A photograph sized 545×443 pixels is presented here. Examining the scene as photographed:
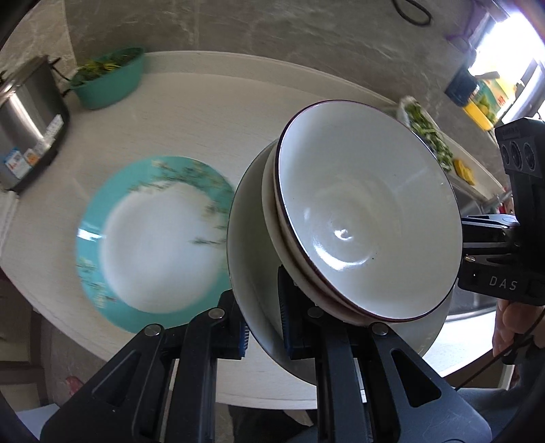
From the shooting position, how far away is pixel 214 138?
0.38 m

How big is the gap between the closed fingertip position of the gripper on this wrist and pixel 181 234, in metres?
0.18

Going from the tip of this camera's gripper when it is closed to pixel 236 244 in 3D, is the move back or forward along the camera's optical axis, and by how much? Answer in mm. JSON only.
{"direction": "back", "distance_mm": 35}

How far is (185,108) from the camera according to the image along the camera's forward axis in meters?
0.41

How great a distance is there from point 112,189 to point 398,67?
727 mm

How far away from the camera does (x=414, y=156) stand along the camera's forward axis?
0.12 metres

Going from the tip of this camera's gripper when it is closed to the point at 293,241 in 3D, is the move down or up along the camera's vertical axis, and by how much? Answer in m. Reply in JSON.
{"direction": "up", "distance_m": 0.029}

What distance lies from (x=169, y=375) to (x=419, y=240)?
0.516ft

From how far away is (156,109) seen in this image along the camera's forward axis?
0.40m

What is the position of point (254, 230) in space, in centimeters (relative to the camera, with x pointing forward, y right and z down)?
(9.9, -0.5, 0.2)

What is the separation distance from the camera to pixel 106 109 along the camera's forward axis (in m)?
0.39

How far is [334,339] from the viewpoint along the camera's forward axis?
6.4 centimetres

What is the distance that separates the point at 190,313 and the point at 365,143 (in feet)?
0.81

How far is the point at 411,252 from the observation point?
0.373 ft

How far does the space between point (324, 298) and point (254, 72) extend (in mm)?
613

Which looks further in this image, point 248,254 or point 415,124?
point 415,124

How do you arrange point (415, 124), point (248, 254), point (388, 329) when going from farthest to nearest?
1. point (415, 124)
2. point (248, 254)
3. point (388, 329)

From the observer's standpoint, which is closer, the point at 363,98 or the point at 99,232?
the point at 99,232

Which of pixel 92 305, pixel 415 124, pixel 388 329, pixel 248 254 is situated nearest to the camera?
pixel 388 329

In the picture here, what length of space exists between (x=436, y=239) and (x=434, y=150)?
0.45 metres

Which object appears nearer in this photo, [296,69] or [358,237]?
[358,237]

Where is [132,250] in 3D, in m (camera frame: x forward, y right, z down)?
(0.249, -0.183, 0.034)

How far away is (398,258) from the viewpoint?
11.5cm

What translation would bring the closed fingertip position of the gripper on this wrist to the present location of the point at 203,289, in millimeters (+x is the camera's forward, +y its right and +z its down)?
(115, -76, 43)

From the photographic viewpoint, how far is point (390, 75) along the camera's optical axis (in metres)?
0.41

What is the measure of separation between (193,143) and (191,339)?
37.8 centimetres

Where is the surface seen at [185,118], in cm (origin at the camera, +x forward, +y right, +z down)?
(39.6, -17.6, -23.6)
